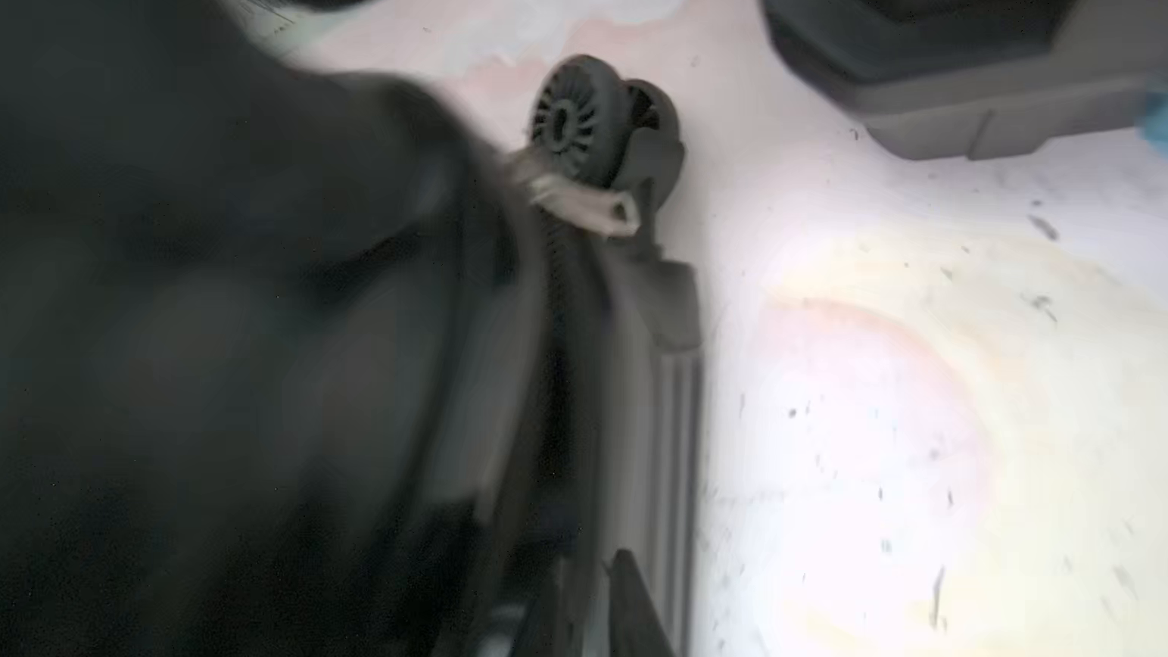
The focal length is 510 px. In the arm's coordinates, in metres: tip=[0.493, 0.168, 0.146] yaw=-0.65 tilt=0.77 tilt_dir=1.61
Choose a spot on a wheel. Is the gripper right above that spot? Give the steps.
Wheel: at (575, 119)
Spot straight below the gripper: (748, 468)
Offset right in the picture: about -0.043 m
Offset up in the picture: about 0.118 m
Picture right, in the arm's axes = (cos(yaw), sin(yaw)) = (cos(-0.65), sin(-0.65)) = (0.796, -0.605)
Picture up, in the arm's axes = (-sin(yaw), cos(yaw)) = (0.605, 0.796)
Move = offset right * picture right + offset up * picture up = -0.043 * (0.796, -0.605) + 0.118 * (0.605, 0.796) = (0.037, 0.120) m
New position = tip + move = (0.493, 0.168) + (0.037, 0.120) = (0.530, 0.288) m
Distance to move = sqrt(0.037^2 + 0.120^2) = 0.126 m
Lined up (within 0.02 m)? 0.126 >= 0.02, so no
